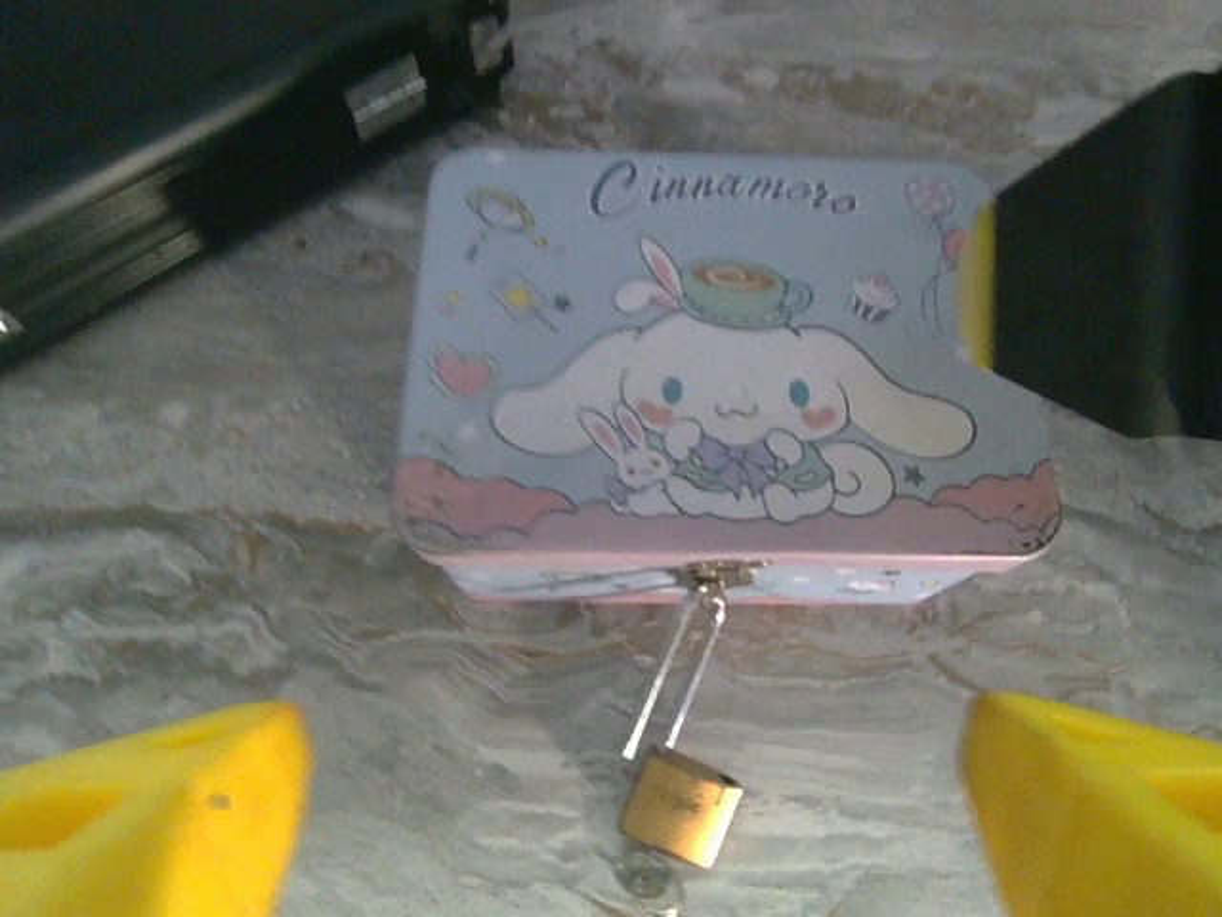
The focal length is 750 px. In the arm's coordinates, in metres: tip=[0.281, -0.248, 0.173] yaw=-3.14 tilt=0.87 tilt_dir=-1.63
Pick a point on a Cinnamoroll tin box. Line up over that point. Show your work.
Cinnamoroll tin box: pixel (716, 363)
Spot straight below the gripper: (596, 772)
Error right in the image ≈ 0.029 m
Error up in the image ≈ 0.102 m
Image right, in the arm's axes = (cos(yaw), sin(yaw)) = (cos(-3.14), sin(-3.14)) = (-1.000, -0.002)
Image up, in the arm's axes = (-sin(yaw), cos(yaw)) = (0.002, -1.000)
Move = error right × image right + error up × image up = 0.029 × (-1.000, -0.002) + 0.102 × (0.002, -1.000) = (-0.029, -0.102) m
Goal = tip + move = (0.281, -0.248) + (-0.029, -0.102) = (0.252, -0.350) m
Length of the move = √((-0.029)² + (-0.102)²) = 0.106 m
Lined up before moving (within 0.02 m)? 0.106 ≥ 0.02, so no
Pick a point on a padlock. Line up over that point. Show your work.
Padlock: pixel (680, 807)
Spot straight below the gripper: (596, 772)
Error right in the image ≈ 0.024 m
Error up in the image ≈ -0.010 m
Image right, in the arm's axes = (cos(yaw), sin(yaw)) = (cos(-3.14), sin(-3.14)) = (-1.000, -0.002)
Image up, in the arm's axes = (-sin(yaw), cos(yaw)) = (0.002, -1.000)
Move = error right × image right + error up × image up = 0.024 × (-1.000, -0.002) + (-0.010) × (0.002, -1.000) = (-0.024, 0.010) m
Goal = tip + move = (0.281, -0.248) + (-0.024, 0.010) = (0.257, -0.238) m
Length of the move = √((-0.024)² + 0.010²) = 0.026 m
Lined up before moving (within 0.02 m)? 0.026 ≥ 0.02, so no
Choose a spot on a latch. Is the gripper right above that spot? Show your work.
Latch: pixel (716, 572)
Spot straight below the gripper: (596, 772)
Error right in the image ≈ 0.030 m
Error up in the image ≈ 0.049 m
Image right, in the arm's axes = (cos(yaw), sin(yaw)) = (cos(-3.14), sin(-3.14)) = (-1.000, -0.002)
Image up, in the arm's axes = (-sin(yaw), cos(yaw)) = (0.002, -1.000)
Move = error right × image right + error up × image up = 0.030 × (-1.000, -0.002) + 0.049 × (0.002, -1.000) = (-0.030, -0.049) m
Goal = tip + move = (0.281, -0.248) + (-0.030, -0.049) = (0.251, -0.297) m
Length of the move = √((-0.030)² + (-0.049)²) = 0.057 m
Lined up (within 0.02 m)? 0.057 ≥ 0.02, so no
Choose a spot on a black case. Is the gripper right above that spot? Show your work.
Black case: pixel (191, 136)
Spot straight below the gripper: (596, 772)
Error right in the image ≈ -0.142 m
Error up in the image ≈ 0.196 m
Image right, in the arm's axes = (cos(yaw), sin(yaw)) = (cos(-3.14), sin(-3.14)) = (-1.000, -0.002)
Image up, in the arm's axes = (-sin(yaw), cos(yaw)) = (0.002, -1.000)
Move = error right × image right + error up × image up = -0.142 × (-1.000, -0.002) + 0.196 × (0.002, -1.000) = (0.142, -0.196) m
Goal = tip + move = (0.281, -0.248) + (0.142, -0.196) = (0.423, -0.444) m
Length of the move = √(0.142² + (-0.196)²) = 0.242 m
Lined up (within 0.02 m)? 0.242 ≥ 0.02, so no
